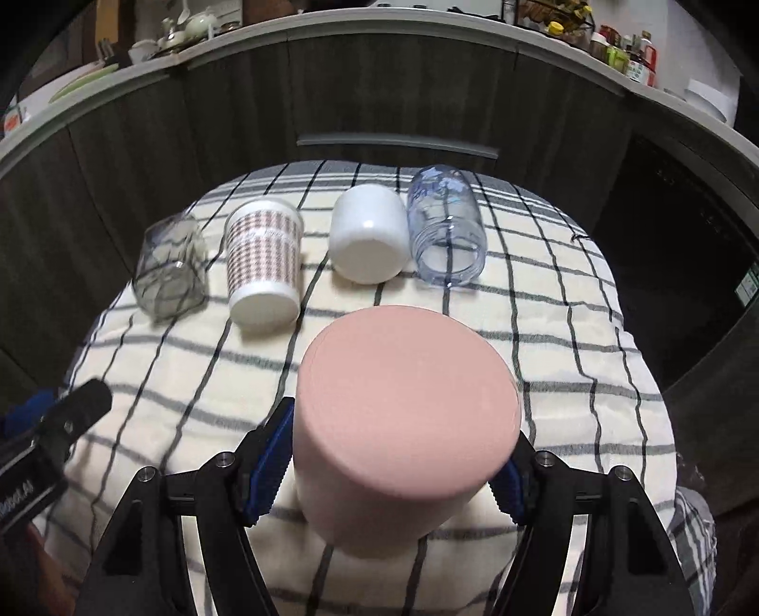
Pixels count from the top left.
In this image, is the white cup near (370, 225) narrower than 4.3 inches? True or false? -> true
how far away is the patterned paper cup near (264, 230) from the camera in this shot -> 7.6 inches
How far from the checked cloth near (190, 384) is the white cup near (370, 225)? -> 7.0 inches
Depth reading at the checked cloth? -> 7.0 inches
